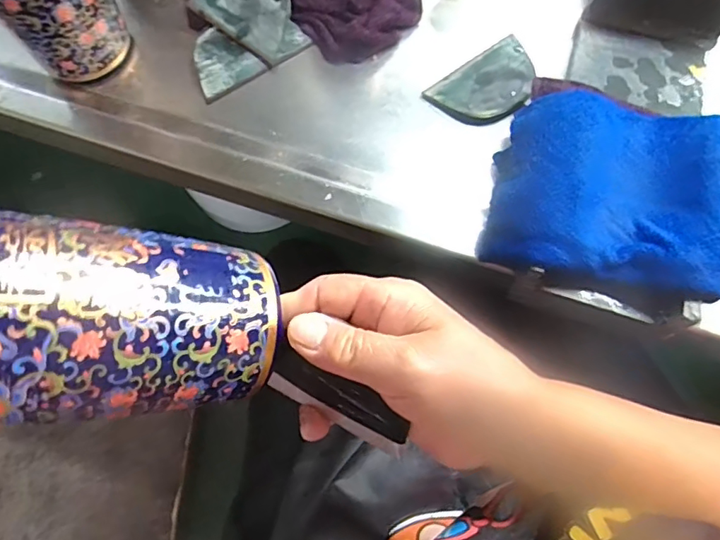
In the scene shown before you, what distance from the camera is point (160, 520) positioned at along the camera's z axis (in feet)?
2.844

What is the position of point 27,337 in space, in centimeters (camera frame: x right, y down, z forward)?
(-11.5, 2.3, 17.8)

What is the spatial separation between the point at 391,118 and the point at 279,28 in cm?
20.4

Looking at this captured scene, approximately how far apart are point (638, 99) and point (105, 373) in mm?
405

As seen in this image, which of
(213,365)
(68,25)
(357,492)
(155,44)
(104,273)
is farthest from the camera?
(155,44)

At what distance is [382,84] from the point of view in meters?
0.583

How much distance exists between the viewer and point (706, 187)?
33.1 cm

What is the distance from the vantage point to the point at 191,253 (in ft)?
0.754

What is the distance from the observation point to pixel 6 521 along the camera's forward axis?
0.859 metres

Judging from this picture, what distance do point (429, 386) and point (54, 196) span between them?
1.204 meters

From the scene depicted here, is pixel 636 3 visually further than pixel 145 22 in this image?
No

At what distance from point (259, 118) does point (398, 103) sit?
169 mm

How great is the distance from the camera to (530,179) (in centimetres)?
33.3

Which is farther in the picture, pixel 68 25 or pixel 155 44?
pixel 155 44

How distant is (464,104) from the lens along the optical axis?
403 millimetres

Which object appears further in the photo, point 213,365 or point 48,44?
point 48,44

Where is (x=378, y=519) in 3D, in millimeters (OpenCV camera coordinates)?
(11, 150, 318)

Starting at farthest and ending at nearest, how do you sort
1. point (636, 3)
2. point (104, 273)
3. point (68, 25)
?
point (636, 3) > point (68, 25) > point (104, 273)

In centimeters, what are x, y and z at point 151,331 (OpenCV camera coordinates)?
(-8.2, 2.4, 20.4)

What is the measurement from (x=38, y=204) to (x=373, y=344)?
3.961 ft

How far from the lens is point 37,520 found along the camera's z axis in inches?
34.10

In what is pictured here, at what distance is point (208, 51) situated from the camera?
418 millimetres

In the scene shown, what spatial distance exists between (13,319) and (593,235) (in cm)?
30.4
